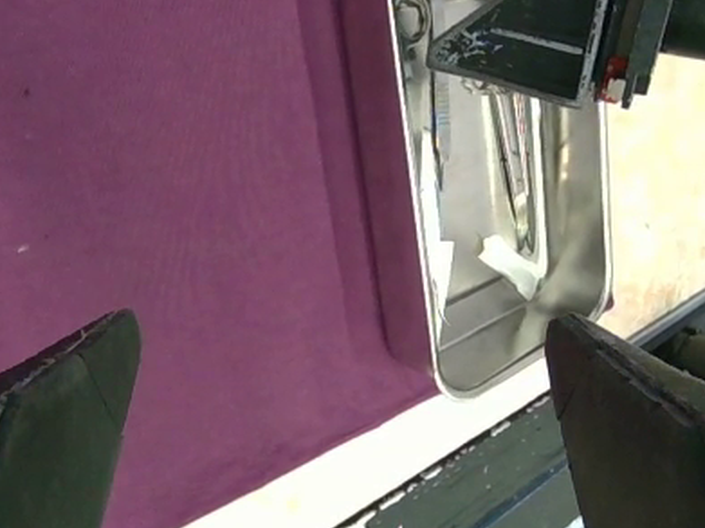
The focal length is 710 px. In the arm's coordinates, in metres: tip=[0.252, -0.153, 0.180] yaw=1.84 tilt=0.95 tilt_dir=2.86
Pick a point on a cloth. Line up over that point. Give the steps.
Cloth: at (51, 98)
Where the gripper would land: (100, 255)
Offset right in the picture: about -0.017 m
Offset up in the picture: about 0.061 m
Picture right, in the arm's axes = (cos(yaw), sin(yaw)) = (cos(1.84), sin(1.84)) = (-0.266, 0.964)
Picture up, in the arm's axes = (-sin(yaw), cos(yaw)) = (-0.964, -0.266)
Move = offset right * picture right + offset up * picture up = -0.017 * (-0.266, 0.964) + 0.061 * (-0.964, -0.266) = (-0.054, -0.033) m
Target = tip + move = (0.252, -0.153) + (-0.054, -0.033) = (0.198, -0.186) m
Distance to move = sqrt((-0.054)^2 + (-0.033)^2) = 0.063 m
Lined up to begin with (within 0.02 m)? 0.063 >= 0.02, so no
